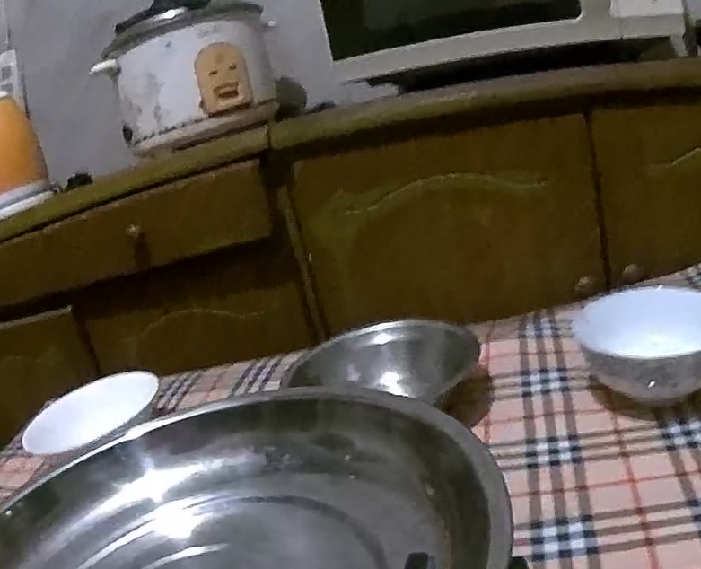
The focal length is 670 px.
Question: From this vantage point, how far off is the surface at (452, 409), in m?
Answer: 0.545 meters

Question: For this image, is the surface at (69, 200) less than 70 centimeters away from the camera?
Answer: No

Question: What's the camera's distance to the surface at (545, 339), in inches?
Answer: 24.3 inches

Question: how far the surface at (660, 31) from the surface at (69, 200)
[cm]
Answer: 83.8 centimeters

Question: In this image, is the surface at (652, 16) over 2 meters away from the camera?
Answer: No

